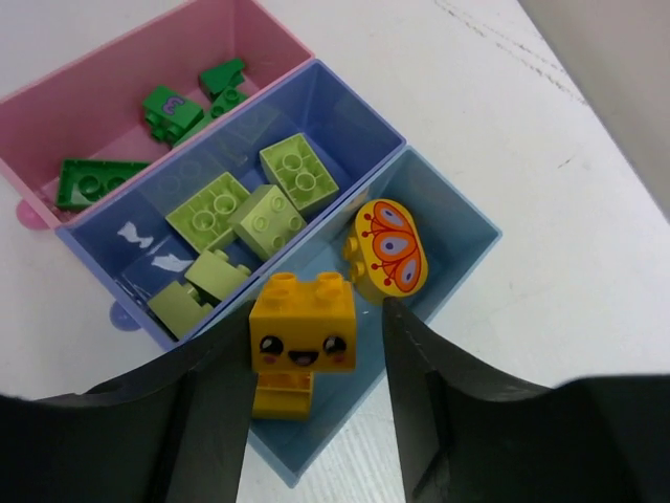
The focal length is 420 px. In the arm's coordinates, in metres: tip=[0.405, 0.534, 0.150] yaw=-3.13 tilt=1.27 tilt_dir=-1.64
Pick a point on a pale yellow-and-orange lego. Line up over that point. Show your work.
Pale yellow-and-orange lego: pixel (384, 256)
Spot straight below the gripper: (322, 307)
Gap right in the picture ≈ 0.054 m
Gap up in the picture ≈ 0.054 m
Picture right, in the arm's axes = (cos(yaw), sin(yaw)) = (cos(-3.13), sin(-3.13)) = (-1.000, -0.012)
Picture up, in the arm's axes = (-sin(yaw), cos(yaw)) = (0.012, -1.000)
Move = gap right · picture right + gap up · picture up = 0.054 · (-1.000, -0.012) + 0.054 · (0.012, -1.000) = (-0.053, -0.055) m
Goal = tip + move = (0.405, 0.534) + (-0.053, -0.055) = (0.352, 0.479) m
Distance to move = √((-0.053)² + (-0.055)²) = 0.076 m
Lined up already (within 0.02 m)? 0.076 ≥ 0.02, so no
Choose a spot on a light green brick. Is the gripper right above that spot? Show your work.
Light green brick: pixel (210, 272)
Spot straight below the gripper: (322, 307)
Gap right in the picture ≈ -0.046 m
Gap up in the picture ≈ 0.039 m
Picture right, in the arm's axes = (cos(yaw), sin(yaw)) = (cos(-3.13), sin(-3.13)) = (-1.000, -0.012)
Picture up, in the arm's axes = (-sin(yaw), cos(yaw)) = (0.012, -1.000)
Move = gap right · picture right + gap up · picture up = -0.046 · (-1.000, -0.012) + 0.039 · (0.012, -1.000) = (0.046, -0.038) m
Goal = tip + move = (0.405, 0.534) + (0.046, -0.038) = (0.451, 0.496) m
Distance to move = √(0.046² + (-0.038)²) = 0.060 m
Lined up (within 0.02 m)? 0.060 ≥ 0.02, so no
